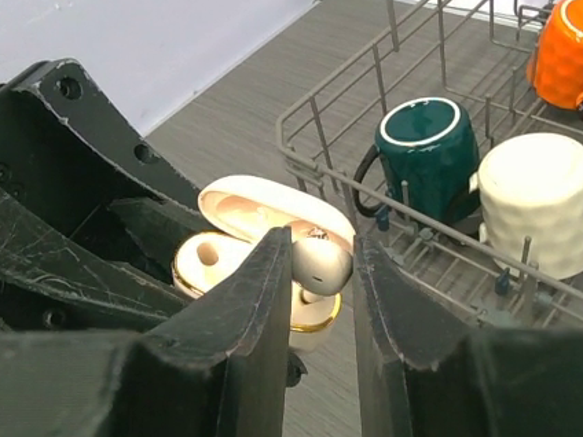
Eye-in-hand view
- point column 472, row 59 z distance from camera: 66.4 cm.
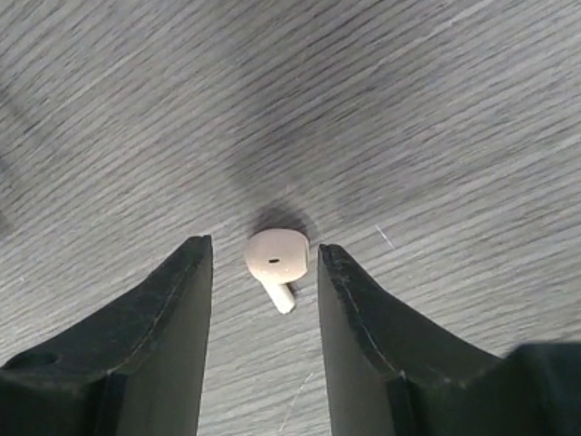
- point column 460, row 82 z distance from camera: 13.2 cm.
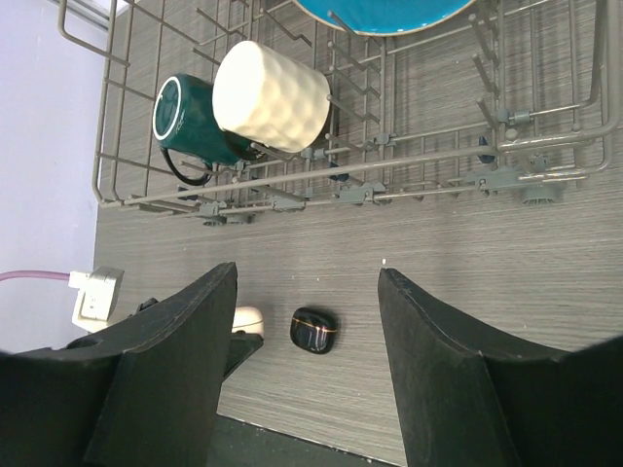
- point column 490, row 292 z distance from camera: 31.9 cm.
